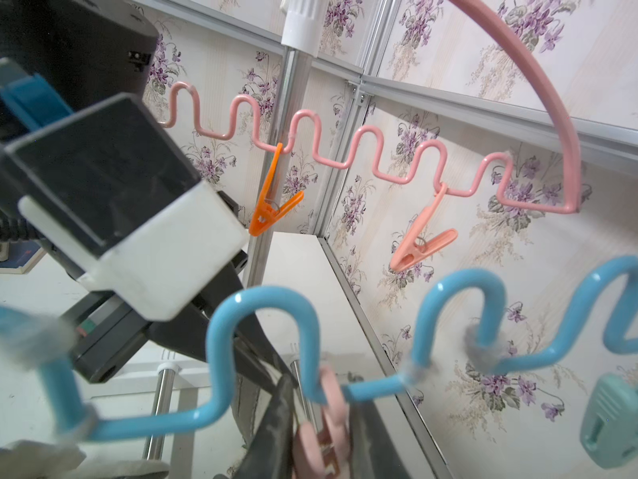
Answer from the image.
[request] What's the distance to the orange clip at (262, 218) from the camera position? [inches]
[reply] 9.6in
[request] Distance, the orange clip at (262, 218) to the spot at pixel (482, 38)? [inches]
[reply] 16.4in
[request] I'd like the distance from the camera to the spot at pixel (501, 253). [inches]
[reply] 13.8in
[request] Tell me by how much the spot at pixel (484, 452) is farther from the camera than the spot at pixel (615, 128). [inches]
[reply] 5.2in
